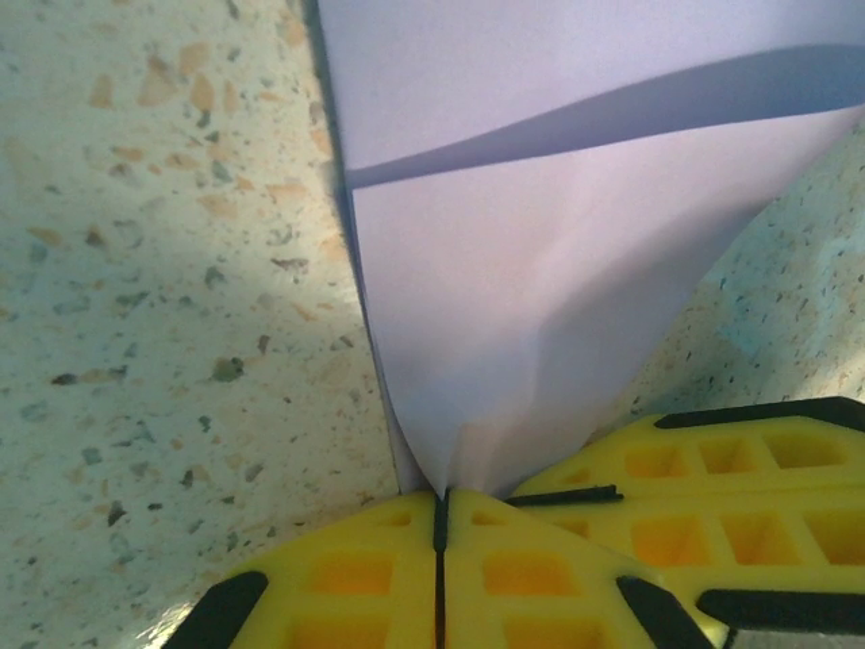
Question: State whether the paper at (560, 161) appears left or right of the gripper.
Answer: right

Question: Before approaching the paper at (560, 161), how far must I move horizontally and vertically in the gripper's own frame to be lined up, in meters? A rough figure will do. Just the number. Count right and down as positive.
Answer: (0.02, -0.06)

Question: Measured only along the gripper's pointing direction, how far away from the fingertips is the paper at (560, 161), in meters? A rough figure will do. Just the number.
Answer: 0.01

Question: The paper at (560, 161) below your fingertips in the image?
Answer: no

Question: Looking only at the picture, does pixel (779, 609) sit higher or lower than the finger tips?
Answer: lower

